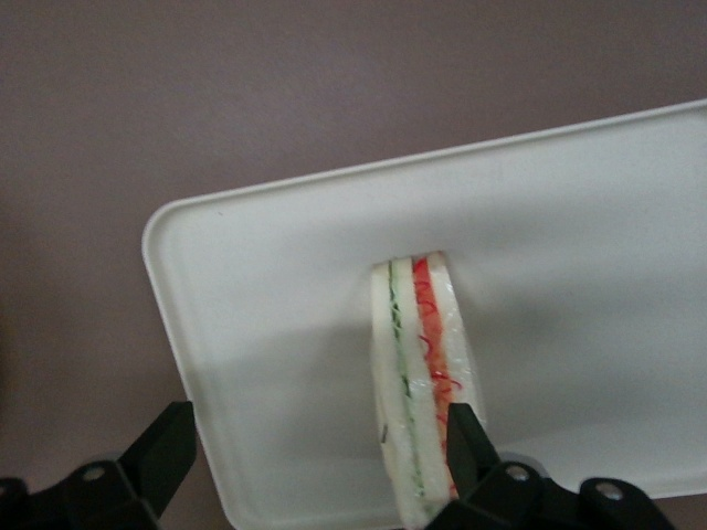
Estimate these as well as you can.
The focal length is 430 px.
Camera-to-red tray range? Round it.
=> red tray not visible
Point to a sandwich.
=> x=414, y=375
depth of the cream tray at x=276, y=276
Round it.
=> roughly 29 cm
